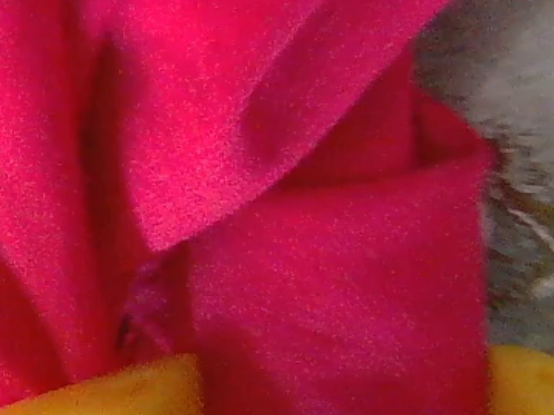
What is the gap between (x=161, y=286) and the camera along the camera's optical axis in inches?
3.86

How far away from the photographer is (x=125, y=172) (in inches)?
3.53

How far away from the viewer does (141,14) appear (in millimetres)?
81

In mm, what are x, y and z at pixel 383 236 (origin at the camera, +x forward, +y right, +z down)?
(84, 15, 4)

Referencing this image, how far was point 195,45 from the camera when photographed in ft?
0.26

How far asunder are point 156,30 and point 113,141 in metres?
0.02

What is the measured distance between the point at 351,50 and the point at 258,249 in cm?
3.1

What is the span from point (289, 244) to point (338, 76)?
2.5cm

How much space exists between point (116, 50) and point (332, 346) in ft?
0.17

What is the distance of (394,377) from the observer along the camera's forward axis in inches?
3.52

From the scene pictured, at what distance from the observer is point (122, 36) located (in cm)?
8.4

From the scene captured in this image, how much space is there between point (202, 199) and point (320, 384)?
3.3 cm

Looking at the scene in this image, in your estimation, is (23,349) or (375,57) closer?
(375,57)

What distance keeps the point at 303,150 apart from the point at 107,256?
3.5 centimetres

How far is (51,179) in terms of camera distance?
3.49 inches

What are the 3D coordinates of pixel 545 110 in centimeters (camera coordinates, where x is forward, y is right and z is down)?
(8.5, 4.0, -1.4)

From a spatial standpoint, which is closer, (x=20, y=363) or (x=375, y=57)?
(x=375, y=57)

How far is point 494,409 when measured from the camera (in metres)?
0.09

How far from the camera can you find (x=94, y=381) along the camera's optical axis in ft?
0.28

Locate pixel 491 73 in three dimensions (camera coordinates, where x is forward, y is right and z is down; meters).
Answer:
(0.088, 0.033, -0.020)
